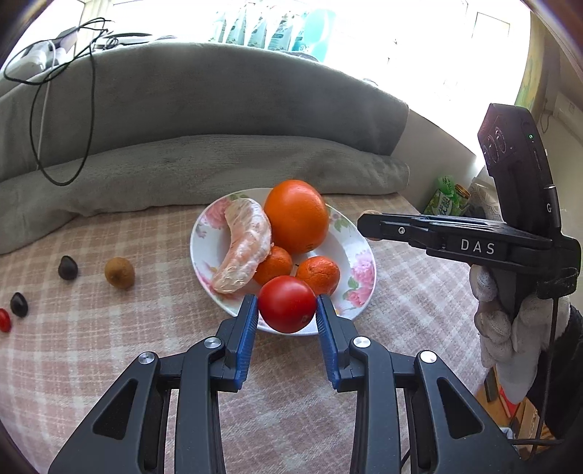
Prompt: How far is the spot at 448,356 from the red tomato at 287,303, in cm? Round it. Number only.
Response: 22

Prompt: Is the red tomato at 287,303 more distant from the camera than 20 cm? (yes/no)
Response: no

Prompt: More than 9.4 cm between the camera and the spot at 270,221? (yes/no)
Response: yes

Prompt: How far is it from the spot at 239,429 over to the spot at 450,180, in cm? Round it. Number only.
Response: 82

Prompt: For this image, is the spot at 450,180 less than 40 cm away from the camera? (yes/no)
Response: no

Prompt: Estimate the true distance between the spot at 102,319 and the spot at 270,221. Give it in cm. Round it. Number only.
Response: 18

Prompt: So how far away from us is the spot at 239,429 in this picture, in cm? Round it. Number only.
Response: 11

